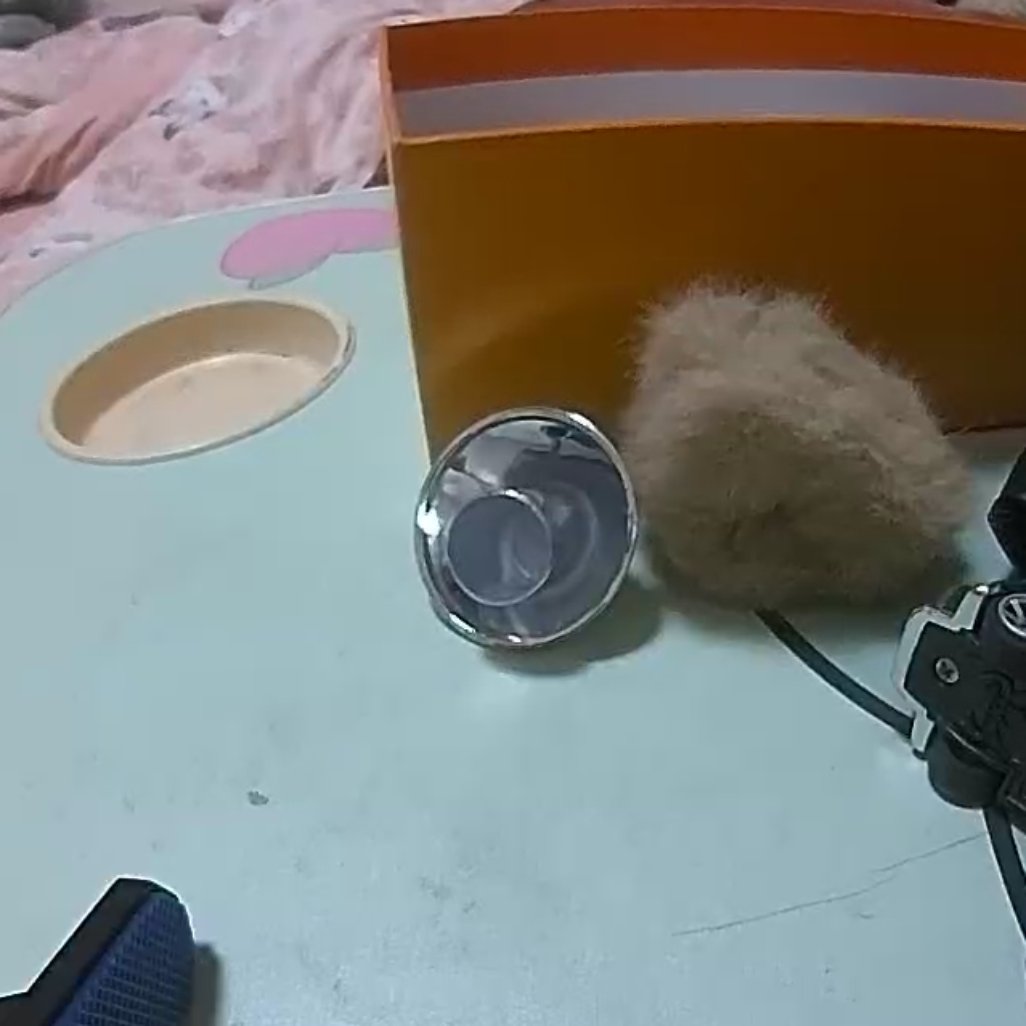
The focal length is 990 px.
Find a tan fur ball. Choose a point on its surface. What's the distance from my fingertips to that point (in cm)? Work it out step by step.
Where the fingertips would meet: pixel (612, 864), depth ≈ 13.1 cm
Tan fur ball: pixel (784, 477), depth ≈ 13.7 cm
Ahead = object depth - fingertip depth = 13.7 - 13.1 = 0.6 cm
Right of the fingertips ≈ 2.4 cm
Down from the fingertips ≈ -5.3 cm
Distance = √(ahead² + right² + down²) = √(0.6² + 2.4² + (-5.3)²) = 5.8 cm
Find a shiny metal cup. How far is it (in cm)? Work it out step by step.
Location: (527, 549)
Edge pixels: (484, 420), (565, 640)
Span in pixels = √((565 - 484)² + (640 - 420)²) = 234 px
Real span ≈ 3.3 cm
Depth = focal length · real span / span in pixels = 990 · 3.3 / 234 = 14.0 cm
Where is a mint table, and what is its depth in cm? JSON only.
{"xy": [455, 959], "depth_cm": 11.2}
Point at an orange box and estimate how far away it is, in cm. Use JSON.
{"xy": [872, 268], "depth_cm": 16.1}
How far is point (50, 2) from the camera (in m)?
1.045
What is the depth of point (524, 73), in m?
0.235
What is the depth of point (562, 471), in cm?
13.7
